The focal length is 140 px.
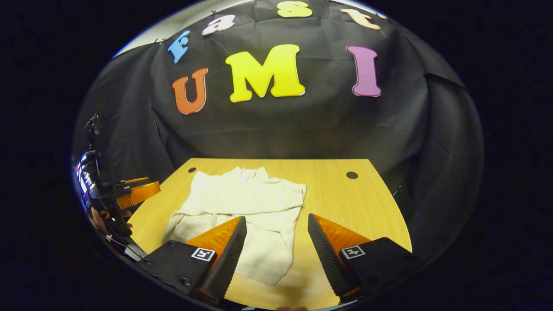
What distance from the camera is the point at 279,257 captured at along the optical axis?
10.38 inches

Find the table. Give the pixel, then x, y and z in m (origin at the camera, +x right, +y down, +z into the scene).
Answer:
(346, 202), at (0.239, 0.170, 0.415)

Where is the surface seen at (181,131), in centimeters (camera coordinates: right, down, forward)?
(-67.1, -21.8, 79.2)

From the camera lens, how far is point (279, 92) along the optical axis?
571 millimetres

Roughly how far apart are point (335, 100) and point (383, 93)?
0.276 metres

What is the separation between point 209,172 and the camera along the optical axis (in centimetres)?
69.7

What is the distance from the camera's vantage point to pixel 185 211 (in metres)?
0.402

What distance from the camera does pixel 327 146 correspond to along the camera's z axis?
0.671 m

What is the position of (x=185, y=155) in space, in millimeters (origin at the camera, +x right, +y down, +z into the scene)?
(-689, -31, 894)

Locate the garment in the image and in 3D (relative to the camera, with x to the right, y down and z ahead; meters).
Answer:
(272, 198), at (-0.015, 0.157, 0.467)

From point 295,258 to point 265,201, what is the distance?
0.807ft

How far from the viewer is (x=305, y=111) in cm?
59.8

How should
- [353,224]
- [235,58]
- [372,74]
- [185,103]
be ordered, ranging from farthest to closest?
[185,103], [235,58], [372,74], [353,224]

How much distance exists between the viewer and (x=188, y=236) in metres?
0.307

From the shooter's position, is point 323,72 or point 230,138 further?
point 230,138

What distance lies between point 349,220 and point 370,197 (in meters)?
0.150

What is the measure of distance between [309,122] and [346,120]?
18.4 centimetres

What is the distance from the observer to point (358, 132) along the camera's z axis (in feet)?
1.945
